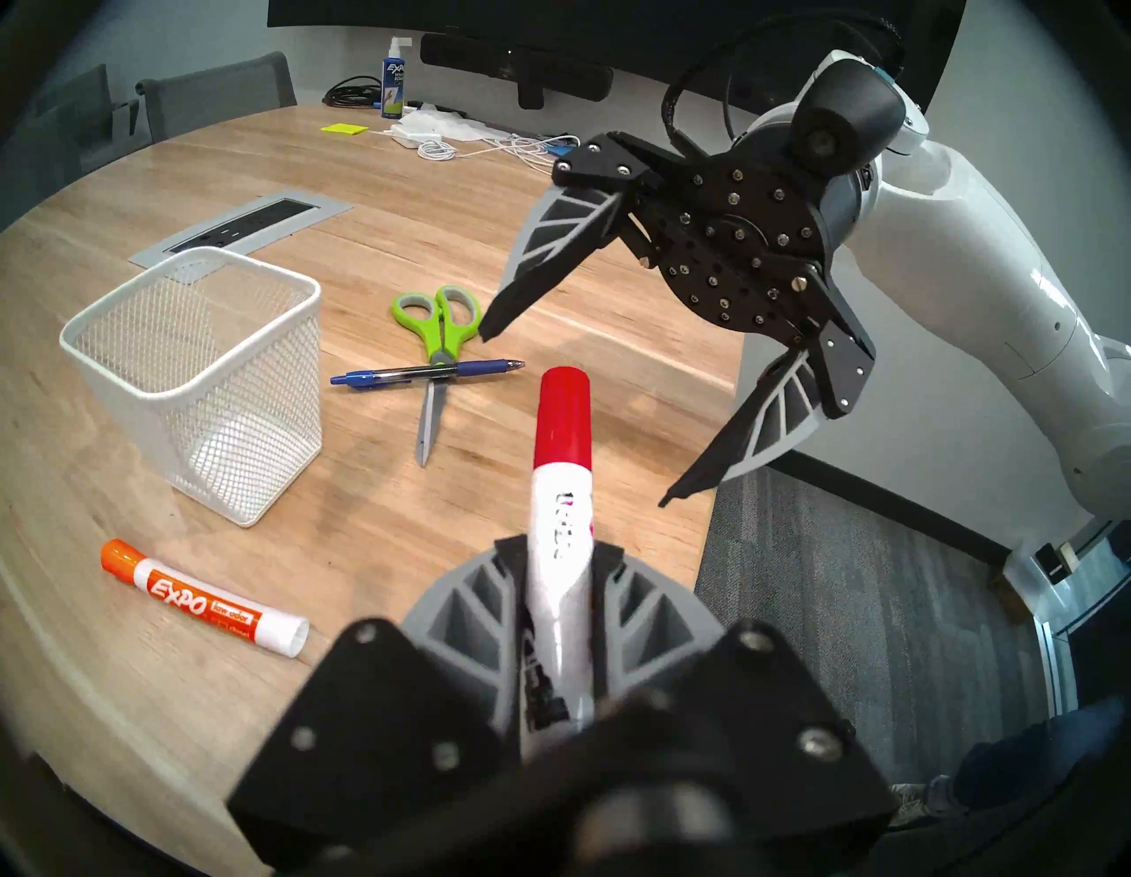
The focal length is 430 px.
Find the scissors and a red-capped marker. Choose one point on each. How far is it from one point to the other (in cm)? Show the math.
Scissors: at (438, 343), depth ~ 34.3 cm
Red-capped marker: at (562, 490), depth ~ 11.3 cm
Difference in the image plane ~ 13.5 cm
Depth difference = 34.3 - 11.3 = 23.0 cm
Total distance = sqrt(difference in the image plane**2 + depth difference**2) = sqrt(13.5**2 + 23.0**2) = 26.7 cm
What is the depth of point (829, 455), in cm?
138.2
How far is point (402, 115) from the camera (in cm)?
94.6
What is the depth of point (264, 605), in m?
0.179
